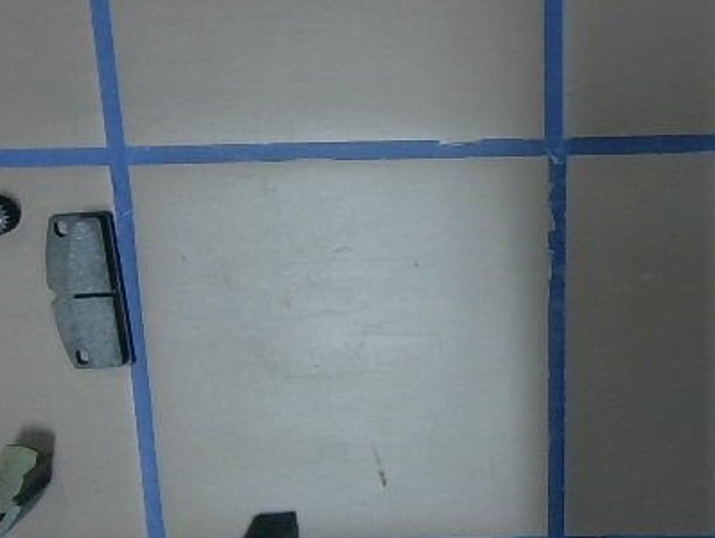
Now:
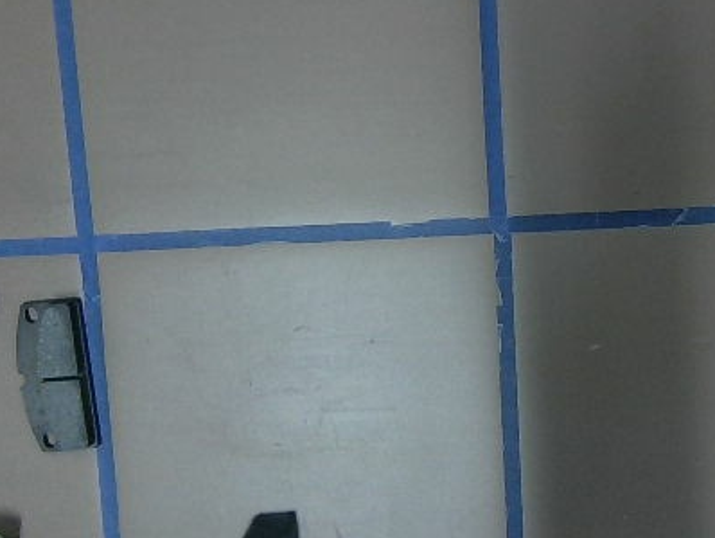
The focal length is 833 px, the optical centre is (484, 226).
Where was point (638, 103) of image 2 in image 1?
[710, 18]
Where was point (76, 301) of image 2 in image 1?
[107, 215]
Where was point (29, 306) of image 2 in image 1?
[58, 219]
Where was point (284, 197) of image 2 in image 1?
[327, 110]
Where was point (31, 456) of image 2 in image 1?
[63, 372]
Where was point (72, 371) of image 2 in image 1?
[105, 288]
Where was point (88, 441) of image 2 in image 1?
[122, 359]
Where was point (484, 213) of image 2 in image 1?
[539, 133]
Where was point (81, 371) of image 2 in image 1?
[114, 288]
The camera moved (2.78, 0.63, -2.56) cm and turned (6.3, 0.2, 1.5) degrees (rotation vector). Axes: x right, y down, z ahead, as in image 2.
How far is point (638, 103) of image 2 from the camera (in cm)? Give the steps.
Same point in image 1: (710, 18)
Lens distortion: small
Corrected for the turn = (710, 18) rotated by (-6.3, -0.2, -1.5) degrees = (698, 108)
Parallax in x = 698 - 638 = 60 px
Pixels from centre = 698 - 484 = 214 px
Depth = (focal length × move right - pixels from centre × move ahead) / parallax = (833 × 2.78 - 214 × (-2.56)) / 60 = (2315.74 - (-547.84)) / 60 = 2863.58 / 60 = 47.7 cm
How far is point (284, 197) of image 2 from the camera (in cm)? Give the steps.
Same point in image 1: (327, 110)
Lens distortion: small
Corrected for the turn = (327, 110) rotated by (-6.3, -0.2, -1.5) degrees = (324, 206)
Parallax in x = 324 - 284 = 40 px
Pixels from centre = 324 - 484 = -160 px
Depth = (focal length × move right - pixels from centre × move ahead) / parallax = (833 × 2.78 - (-160) × (-2.56)) / 40 = (2315.74 - 409.6) / 40 = 1906.14 / 40 = 47.7 cm
